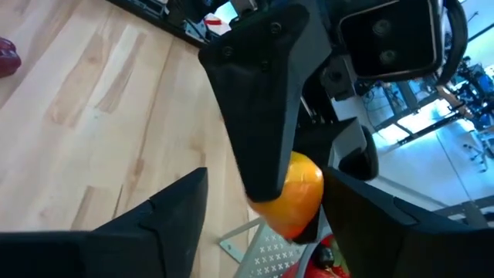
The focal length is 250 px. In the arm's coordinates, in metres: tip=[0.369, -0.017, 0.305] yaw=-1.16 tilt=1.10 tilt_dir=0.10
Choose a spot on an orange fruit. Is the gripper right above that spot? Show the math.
Orange fruit: at (292, 193)
Going straight down, the gripper lands at: (270, 180)
Gap right in the image: about -0.003 m
Gap up in the image: about -0.013 m
Image right, in the arm's axes = (cos(yaw), sin(yaw)) = (cos(-1.16), sin(-1.16)) = (0.399, -0.917)
Image up, in the arm's axes = (-sin(yaw), cos(yaw)) = (0.917, 0.399)
Move = gap right * image right + gap up * image up = -0.003 * (0.399, -0.917) + (-0.013) * (0.917, 0.399) = (-0.013, -0.002) m
Goal = tip + move = (0.369, -0.017) + (-0.013, -0.002) = (0.356, -0.019) m
Length of the move = sqrt((-0.013)^2 + (-0.002)^2) = 0.013 m
Lined up (within 0.02 m)? 0.013 < 0.02, so yes
